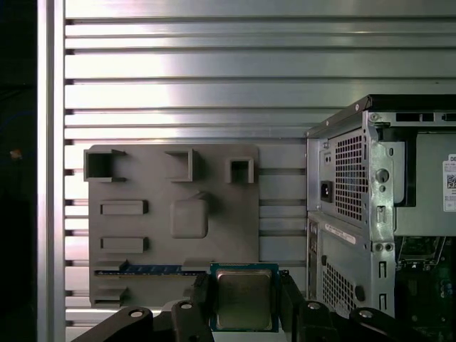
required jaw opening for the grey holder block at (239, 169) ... 3.3 centimeters
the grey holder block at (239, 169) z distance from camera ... 34.8 centimeters
